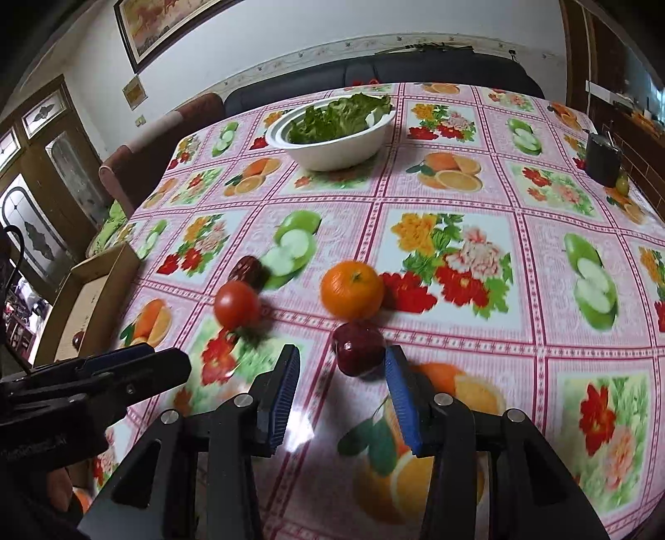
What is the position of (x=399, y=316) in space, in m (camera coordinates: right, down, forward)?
(0.035, 0.018, 0.147)

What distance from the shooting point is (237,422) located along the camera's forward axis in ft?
0.209

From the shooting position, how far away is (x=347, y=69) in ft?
3.132

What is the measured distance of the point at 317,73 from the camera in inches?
39.56

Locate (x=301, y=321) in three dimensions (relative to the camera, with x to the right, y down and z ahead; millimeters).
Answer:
(-24, 22, 160)

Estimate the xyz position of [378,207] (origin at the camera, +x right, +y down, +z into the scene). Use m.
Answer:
(0.033, -0.066, 0.207)

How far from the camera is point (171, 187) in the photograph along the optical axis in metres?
0.381

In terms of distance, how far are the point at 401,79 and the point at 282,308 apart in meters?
1.270

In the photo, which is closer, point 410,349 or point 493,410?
point 493,410

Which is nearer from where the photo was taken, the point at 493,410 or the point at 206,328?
the point at 493,410

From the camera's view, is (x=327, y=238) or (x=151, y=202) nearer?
(x=327, y=238)

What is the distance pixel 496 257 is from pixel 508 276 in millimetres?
17

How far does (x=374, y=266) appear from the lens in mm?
173

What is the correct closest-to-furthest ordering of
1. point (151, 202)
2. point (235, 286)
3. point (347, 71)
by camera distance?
1. point (235, 286)
2. point (151, 202)
3. point (347, 71)

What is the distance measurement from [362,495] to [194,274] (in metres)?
0.222

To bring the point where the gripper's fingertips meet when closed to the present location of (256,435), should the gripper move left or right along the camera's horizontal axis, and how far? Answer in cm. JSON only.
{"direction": "left", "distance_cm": 2.6}

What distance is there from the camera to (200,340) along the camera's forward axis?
0.550 feet

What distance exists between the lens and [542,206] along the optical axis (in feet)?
0.552

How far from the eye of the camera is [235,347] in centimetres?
15.9

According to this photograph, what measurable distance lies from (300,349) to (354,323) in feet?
0.137

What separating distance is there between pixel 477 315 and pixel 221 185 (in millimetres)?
347

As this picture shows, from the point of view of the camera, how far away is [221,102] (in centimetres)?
133.3

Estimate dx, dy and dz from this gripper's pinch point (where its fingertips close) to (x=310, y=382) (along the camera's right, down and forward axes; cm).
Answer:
(-1.7, 1.7, 0.5)

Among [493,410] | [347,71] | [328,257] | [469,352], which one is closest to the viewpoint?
[493,410]

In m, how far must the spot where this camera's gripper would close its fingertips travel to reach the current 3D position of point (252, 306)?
0.064

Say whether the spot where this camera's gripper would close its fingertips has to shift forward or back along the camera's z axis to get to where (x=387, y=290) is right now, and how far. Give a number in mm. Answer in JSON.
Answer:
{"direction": "forward", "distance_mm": 30}

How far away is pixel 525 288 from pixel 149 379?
214mm
